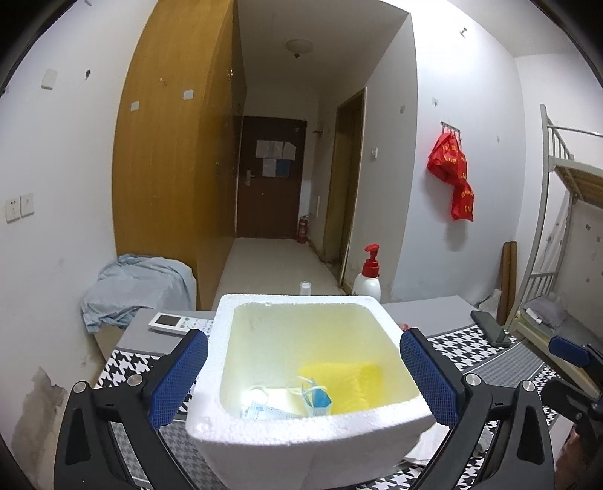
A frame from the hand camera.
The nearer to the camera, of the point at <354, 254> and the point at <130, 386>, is the point at <130, 386>.
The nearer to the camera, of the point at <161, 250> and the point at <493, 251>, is the point at <161, 250>.
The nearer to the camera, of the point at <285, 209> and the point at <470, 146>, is the point at <470, 146>.
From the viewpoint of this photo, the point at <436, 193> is 4.3 ft away.
